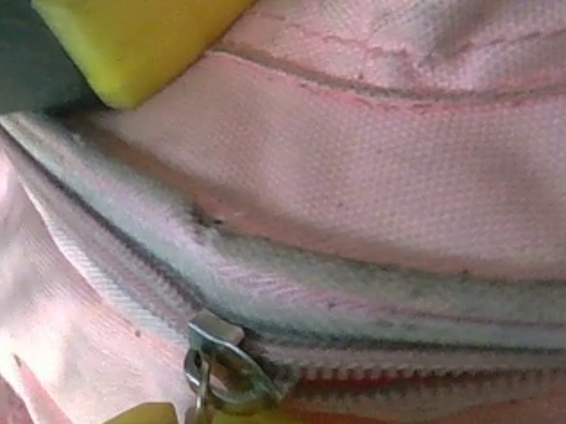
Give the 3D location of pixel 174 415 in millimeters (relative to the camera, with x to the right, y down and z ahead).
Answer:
(-13, 25, 85)

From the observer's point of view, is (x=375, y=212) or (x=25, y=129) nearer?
(x=375, y=212)

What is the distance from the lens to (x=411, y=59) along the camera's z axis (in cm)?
8.8

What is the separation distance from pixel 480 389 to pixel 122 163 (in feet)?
0.18

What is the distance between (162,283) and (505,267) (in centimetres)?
4.4

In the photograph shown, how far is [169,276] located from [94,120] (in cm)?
2.9

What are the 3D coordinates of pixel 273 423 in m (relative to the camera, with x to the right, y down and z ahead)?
(-0.001, 0.025, 0.085)

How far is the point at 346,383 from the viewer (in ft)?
0.30

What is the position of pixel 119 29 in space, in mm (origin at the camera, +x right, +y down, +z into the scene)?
(-20, -23, 85)

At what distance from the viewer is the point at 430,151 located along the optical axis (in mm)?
85

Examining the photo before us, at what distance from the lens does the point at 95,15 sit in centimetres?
8.0

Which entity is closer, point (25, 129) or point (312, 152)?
point (312, 152)

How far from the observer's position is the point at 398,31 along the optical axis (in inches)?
3.49

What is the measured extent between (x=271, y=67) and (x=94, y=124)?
30 mm

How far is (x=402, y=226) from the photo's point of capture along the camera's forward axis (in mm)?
83

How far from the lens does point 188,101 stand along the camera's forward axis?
10.1 cm

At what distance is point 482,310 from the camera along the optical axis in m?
0.08

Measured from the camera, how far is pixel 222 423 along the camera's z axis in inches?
3.30

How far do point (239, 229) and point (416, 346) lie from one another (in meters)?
0.03

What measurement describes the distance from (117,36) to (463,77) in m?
0.04
